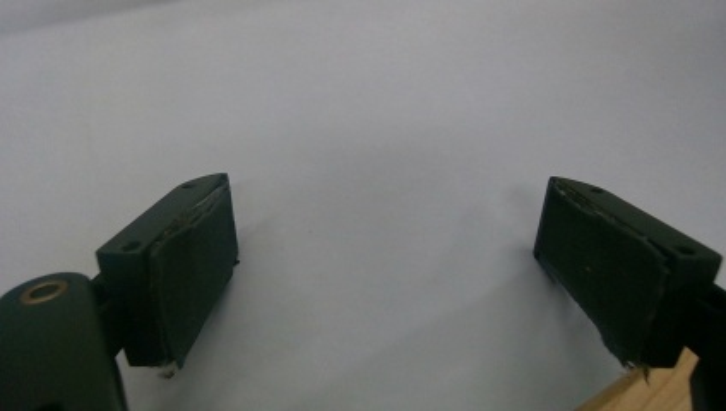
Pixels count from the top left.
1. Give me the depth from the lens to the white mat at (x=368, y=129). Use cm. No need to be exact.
around 13 centimeters
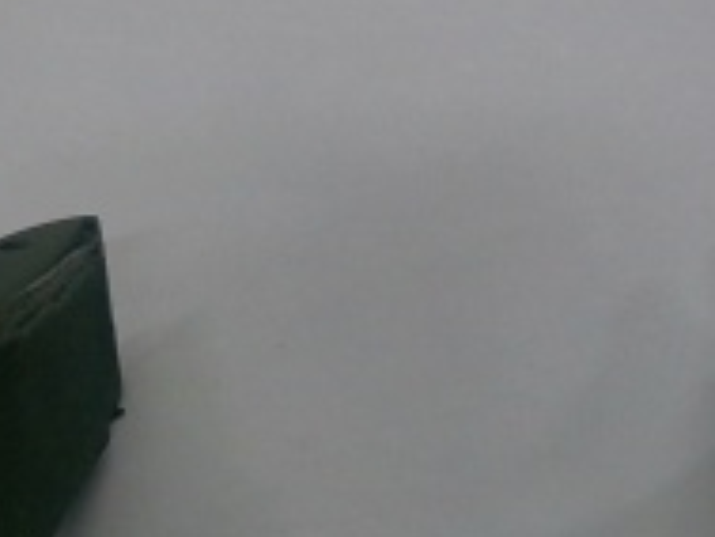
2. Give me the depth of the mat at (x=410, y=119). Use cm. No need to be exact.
around 13 centimeters
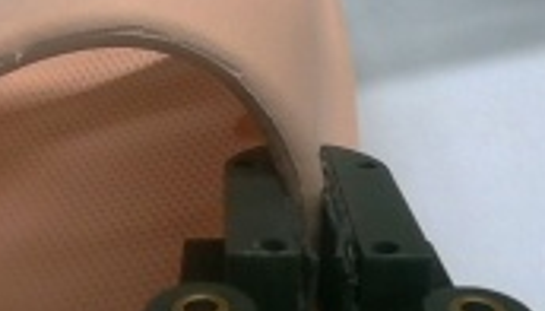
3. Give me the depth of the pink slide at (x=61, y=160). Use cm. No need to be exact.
around 16 centimeters
